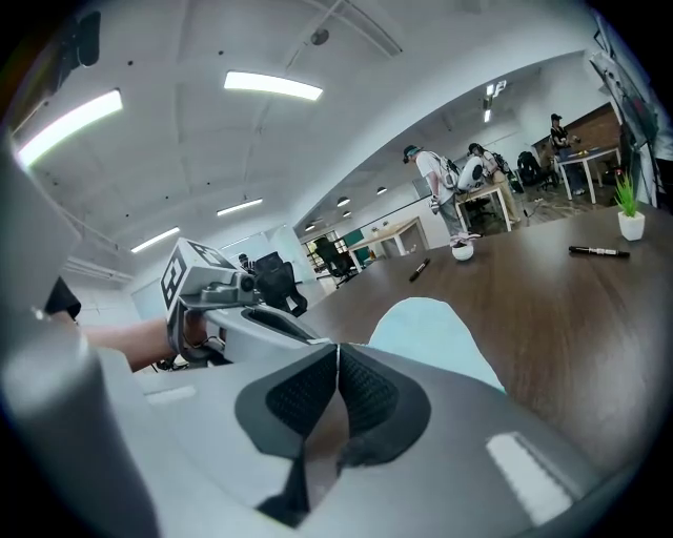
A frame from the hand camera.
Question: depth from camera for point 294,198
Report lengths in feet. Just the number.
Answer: 14.8

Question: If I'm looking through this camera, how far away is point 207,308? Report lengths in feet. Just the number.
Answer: 0.4

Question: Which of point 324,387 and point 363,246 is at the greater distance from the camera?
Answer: point 363,246

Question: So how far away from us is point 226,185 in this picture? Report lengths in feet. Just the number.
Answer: 10.5

